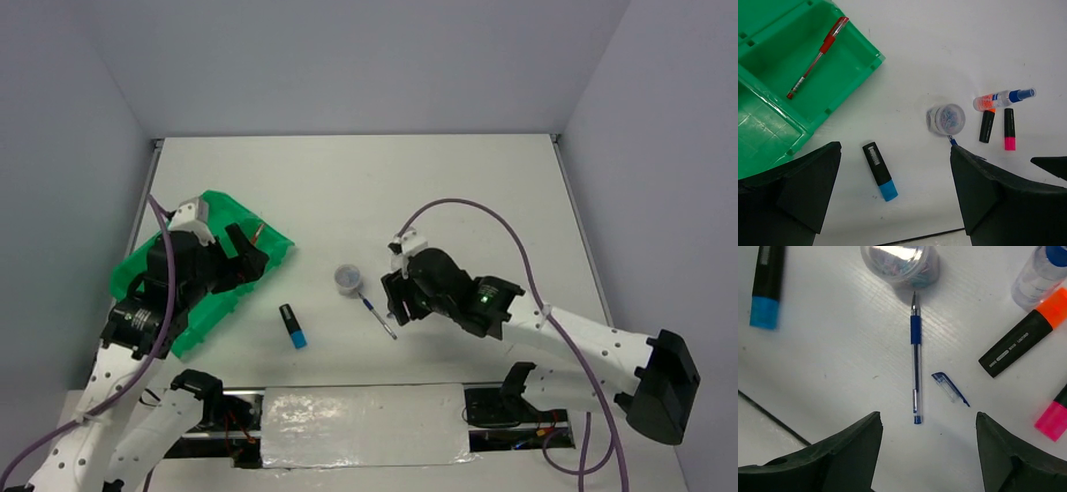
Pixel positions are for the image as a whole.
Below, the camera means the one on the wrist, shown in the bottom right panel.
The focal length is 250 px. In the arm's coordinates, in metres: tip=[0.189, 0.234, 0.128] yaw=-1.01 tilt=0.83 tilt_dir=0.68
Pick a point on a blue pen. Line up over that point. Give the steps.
Blue pen: pixel (916, 362)
Going straight down, the gripper lands at: (946, 398)
Gap right in the image ≈ -0.032 m
Gap up in the image ≈ 0.038 m
Image right, in the arm's axes = (cos(yaw), sin(yaw)) = (cos(-1.01), sin(-1.01)) = (0.532, -0.847)
Image up, in the arm's axes = (-sin(yaw), cos(yaw)) = (0.847, 0.532)
Move = gap right × image right + gap up × image up = -0.032 × (0.532, -0.847) + 0.038 × (0.847, 0.532) = (0.015, 0.047) m
Target = tip + move = (0.189, 0.234) + (0.015, 0.047) = (0.204, 0.281) m
Distance to move = √(0.015² + 0.047²) = 0.049 m
Lined up already (within 0.02 m)? 0.049 ≥ 0.02, so no
